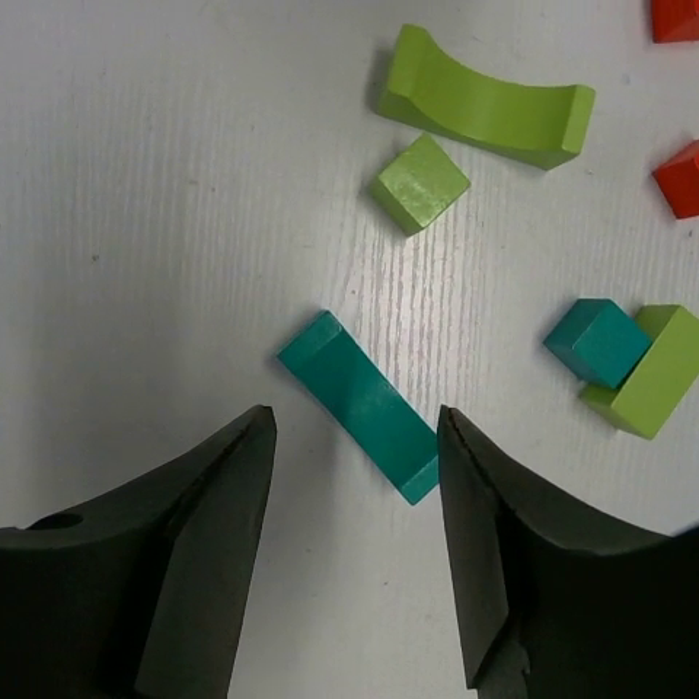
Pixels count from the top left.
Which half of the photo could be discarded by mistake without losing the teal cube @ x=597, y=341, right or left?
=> left
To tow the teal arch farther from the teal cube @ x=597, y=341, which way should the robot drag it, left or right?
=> left
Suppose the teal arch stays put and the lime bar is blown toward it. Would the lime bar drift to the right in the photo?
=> no
